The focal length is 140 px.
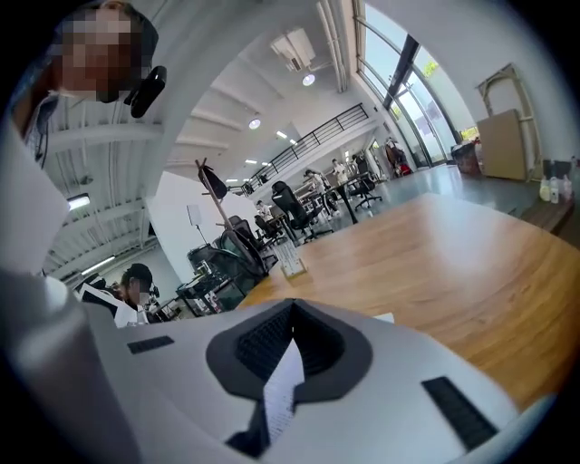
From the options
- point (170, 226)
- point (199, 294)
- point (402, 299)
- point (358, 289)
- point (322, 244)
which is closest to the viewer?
point (402, 299)

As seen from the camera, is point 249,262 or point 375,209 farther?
point 375,209

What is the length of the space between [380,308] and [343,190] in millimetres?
1655

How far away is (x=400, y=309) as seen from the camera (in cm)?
18.8

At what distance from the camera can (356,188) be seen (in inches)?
108.76

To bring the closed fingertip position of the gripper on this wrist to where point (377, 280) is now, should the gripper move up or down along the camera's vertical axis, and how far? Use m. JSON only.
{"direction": "down", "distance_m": 0.062}

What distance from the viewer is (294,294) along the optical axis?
431 millimetres

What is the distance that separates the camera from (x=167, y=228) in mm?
2190

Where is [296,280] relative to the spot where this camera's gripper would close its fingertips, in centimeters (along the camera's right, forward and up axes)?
(1.5, 40.7, -13.3)

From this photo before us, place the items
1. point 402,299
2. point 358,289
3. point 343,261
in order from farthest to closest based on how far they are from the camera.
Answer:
point 343,261 → point 358,289 → point 402,299

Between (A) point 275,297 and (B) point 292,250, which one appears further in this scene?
(B) point 292,250

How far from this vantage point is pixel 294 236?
3.830 m

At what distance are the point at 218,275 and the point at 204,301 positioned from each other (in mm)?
317

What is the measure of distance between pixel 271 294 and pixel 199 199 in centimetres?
390.6

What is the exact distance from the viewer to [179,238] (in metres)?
2.398

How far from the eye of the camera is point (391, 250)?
36.0 centimetres

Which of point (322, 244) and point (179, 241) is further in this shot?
point (179, 241)

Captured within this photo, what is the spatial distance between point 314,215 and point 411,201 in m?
1.590

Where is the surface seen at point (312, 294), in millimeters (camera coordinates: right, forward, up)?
(51, 379, -183)

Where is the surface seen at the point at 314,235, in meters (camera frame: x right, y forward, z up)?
(0.328, 2.291, -0.046)

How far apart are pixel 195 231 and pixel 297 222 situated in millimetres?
2476

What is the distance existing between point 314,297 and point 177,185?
162.09 inches

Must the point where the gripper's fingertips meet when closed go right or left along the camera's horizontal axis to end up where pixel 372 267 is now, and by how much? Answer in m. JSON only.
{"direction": "right", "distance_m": 0.222}

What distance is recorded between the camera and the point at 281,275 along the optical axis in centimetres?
63.9

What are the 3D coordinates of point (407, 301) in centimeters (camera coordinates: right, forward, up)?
(20.6, 19.3, -12.6)

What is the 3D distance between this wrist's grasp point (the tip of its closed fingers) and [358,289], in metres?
0.266

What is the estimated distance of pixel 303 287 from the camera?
1.442 ft
